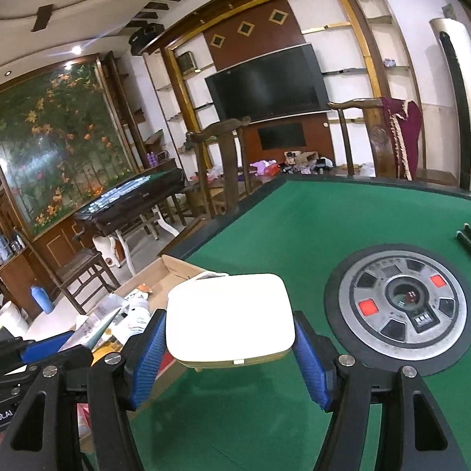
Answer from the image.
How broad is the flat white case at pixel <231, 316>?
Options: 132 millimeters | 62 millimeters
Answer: 62 millimeters
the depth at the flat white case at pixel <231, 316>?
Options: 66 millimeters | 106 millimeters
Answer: 106 millimeters
